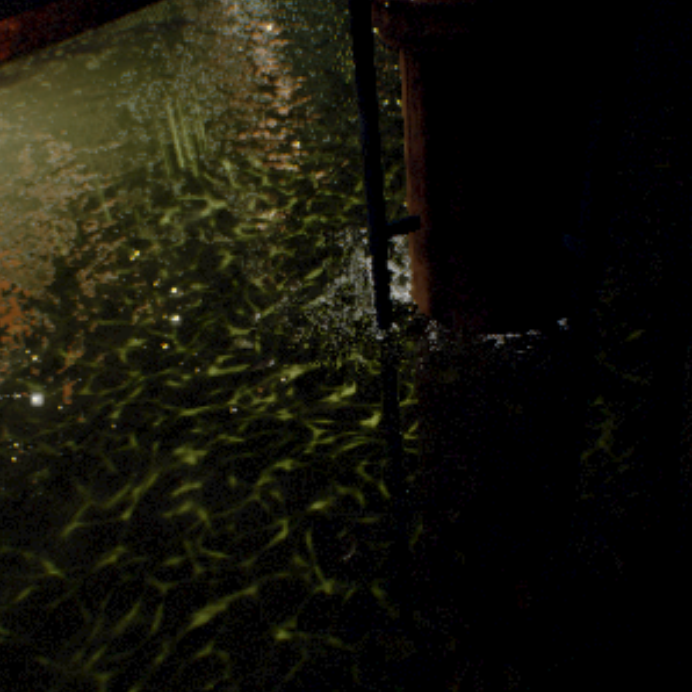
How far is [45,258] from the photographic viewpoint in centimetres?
1237

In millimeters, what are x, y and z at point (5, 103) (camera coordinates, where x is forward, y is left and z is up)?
(11333, 5088, 3556)

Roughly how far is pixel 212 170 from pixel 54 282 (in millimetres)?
5094

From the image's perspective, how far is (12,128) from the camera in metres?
11.5

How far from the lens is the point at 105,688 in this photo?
7107 mm

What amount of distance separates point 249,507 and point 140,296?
5.27 meters

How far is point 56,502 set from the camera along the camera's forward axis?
9121 millimetres

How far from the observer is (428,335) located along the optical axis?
175 inches

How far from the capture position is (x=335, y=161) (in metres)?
17.6

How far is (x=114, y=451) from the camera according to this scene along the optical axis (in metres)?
9.89

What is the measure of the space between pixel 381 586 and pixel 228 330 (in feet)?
19.1

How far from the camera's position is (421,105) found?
369 centimetres

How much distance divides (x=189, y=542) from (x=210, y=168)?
984 centimetres

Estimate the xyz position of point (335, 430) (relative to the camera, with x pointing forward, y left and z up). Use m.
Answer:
(9.79, 0.16, -1.16)

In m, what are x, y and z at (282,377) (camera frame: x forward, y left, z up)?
(11.17, 0.99, -0.52)

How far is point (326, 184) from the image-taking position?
16.8 metres
